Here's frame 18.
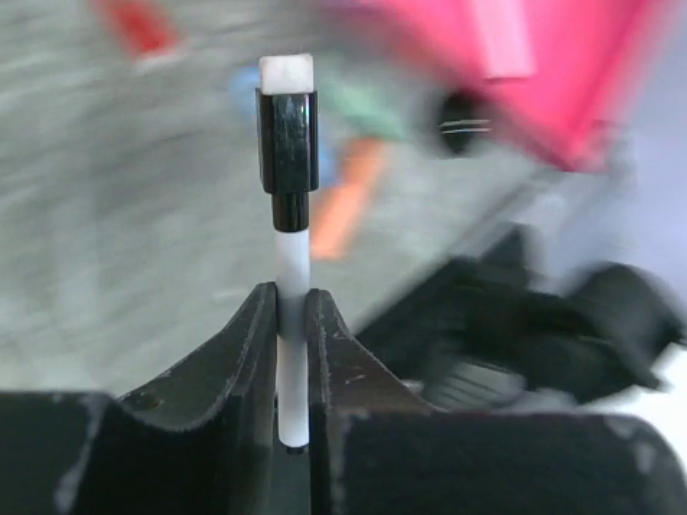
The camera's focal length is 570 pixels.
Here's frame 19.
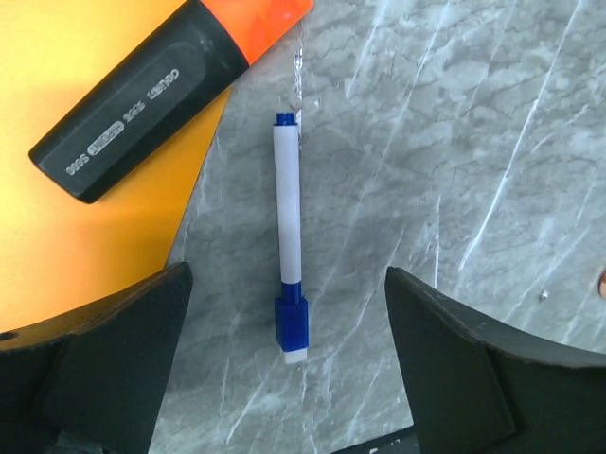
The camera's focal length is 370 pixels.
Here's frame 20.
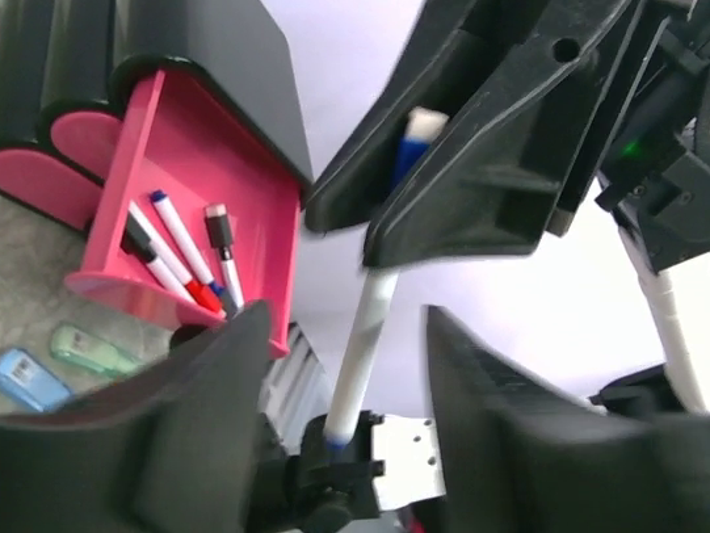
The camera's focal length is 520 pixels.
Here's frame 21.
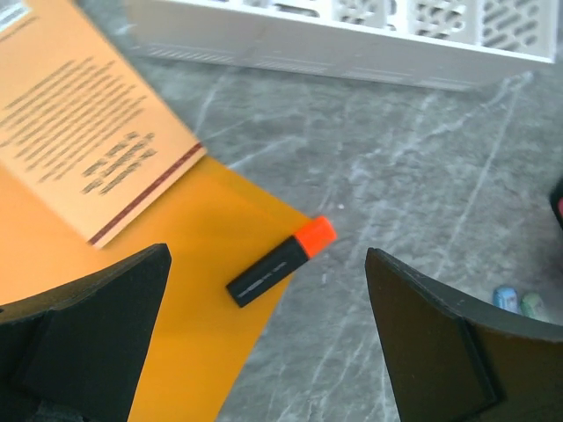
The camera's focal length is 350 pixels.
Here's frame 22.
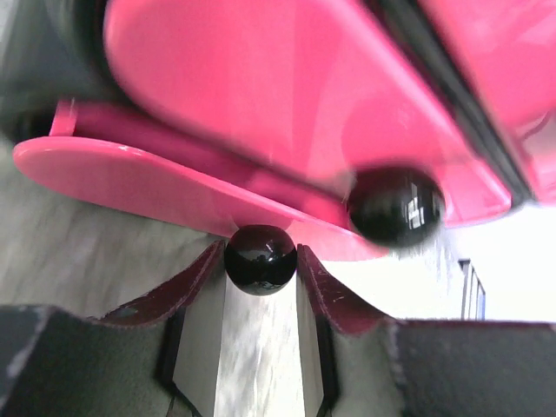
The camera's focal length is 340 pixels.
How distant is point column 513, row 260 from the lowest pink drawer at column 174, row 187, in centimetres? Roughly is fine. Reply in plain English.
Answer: Best guess: 54 centimetres.
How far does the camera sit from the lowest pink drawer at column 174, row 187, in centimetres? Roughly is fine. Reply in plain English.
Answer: The camera is 11 centimetres from the lowest pink drawer at column 174, row 187.
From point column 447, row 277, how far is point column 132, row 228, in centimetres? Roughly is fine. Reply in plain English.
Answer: 41 centimetres
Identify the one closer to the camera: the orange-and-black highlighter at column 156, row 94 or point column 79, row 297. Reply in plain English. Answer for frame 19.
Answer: The closer one is the orange-and-black highlighter at column 156, row 94.
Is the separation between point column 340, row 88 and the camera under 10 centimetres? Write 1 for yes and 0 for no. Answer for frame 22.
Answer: 1
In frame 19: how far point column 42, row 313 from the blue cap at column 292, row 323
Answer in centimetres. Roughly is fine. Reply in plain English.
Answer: roughly 10 centimetres
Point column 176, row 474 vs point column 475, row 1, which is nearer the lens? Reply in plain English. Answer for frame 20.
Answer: Point column 176, row 474 is nearer the lens.
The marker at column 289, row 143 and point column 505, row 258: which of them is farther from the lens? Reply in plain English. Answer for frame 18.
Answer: It's point column 505, row 258.
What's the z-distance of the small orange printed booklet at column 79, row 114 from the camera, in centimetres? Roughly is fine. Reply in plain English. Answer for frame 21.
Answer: Approximately 23 centimetres.
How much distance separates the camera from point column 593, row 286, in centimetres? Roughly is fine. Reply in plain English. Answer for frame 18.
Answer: Depth: 36 centimetres.
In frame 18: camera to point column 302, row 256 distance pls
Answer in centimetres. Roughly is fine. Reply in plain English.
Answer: I'd say 13 centimetres.
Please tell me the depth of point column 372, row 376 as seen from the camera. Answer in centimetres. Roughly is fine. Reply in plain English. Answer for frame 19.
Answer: It's 21 centimetres away.
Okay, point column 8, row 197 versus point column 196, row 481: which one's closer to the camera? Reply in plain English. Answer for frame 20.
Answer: Point column 196, row 481 sits closer.
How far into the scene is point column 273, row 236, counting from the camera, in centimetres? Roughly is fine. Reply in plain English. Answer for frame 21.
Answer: 30 centimetres from the camera.
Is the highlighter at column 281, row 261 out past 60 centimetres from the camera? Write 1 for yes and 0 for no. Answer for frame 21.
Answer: 0
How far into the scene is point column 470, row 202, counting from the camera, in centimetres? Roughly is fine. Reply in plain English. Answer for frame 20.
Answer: It's roughly 15 centimetres from the lens.
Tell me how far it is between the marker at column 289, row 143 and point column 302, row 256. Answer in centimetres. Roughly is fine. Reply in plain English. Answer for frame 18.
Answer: About 3 centimetres.
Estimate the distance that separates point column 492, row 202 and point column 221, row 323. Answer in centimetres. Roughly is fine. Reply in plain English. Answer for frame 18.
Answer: Roughly 26 centimetres in a straight line.
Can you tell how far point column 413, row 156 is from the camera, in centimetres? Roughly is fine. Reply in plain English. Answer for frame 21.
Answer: Point column 413, row 156 sits about 35 centimetres away.
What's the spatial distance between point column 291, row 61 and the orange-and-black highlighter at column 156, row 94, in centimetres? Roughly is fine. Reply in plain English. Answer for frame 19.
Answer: My estimate is 6 centimetres.
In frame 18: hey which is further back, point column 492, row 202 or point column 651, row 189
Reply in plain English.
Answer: Point column 651, row 189 sits farther back.
